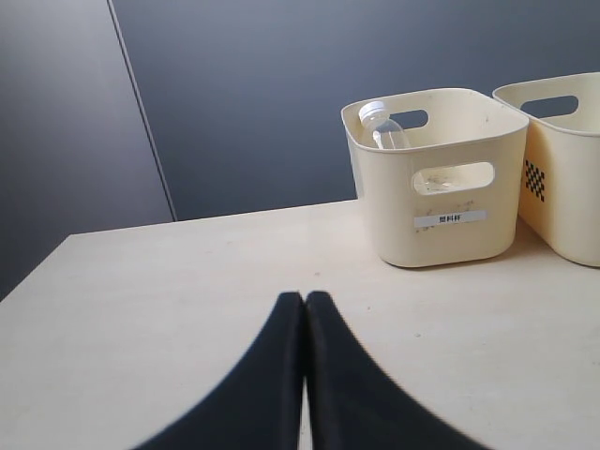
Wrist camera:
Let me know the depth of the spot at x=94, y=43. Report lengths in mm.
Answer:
About 965 millimeters from the camera.
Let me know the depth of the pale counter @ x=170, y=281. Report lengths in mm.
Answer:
About 585 millimeters from the camera.
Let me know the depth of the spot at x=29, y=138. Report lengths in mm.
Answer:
About 1030 millimeters from the camera.
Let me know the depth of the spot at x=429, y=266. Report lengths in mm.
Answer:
About 530 millimeters from the camera.
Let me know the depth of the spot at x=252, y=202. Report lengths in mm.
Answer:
About 1095 millimeters from the camera.
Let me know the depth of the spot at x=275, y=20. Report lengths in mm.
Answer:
About 932 millimeters from the camera.
